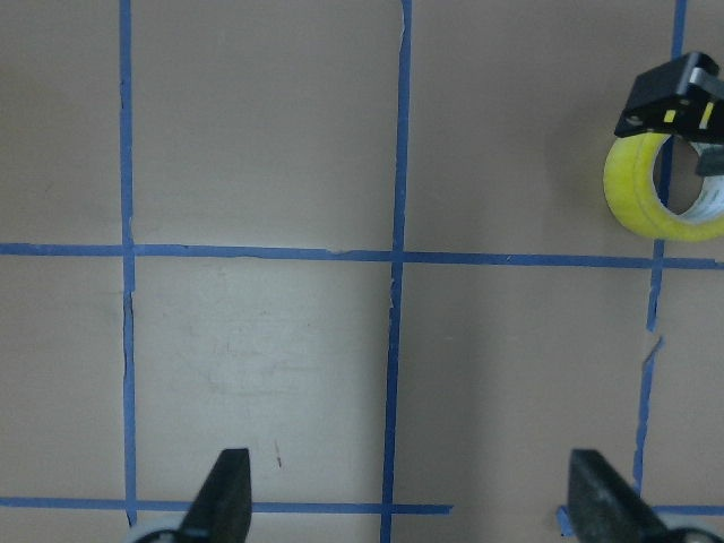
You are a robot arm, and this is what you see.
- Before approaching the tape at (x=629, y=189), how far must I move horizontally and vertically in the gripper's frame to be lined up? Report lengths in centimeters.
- 20.5 centimeters to the right, then 9.6 centimeters up
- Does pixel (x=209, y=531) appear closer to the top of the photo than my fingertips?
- no
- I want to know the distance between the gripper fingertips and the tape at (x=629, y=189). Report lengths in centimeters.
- 36.8 centimeters
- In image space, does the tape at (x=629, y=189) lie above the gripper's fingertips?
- yes
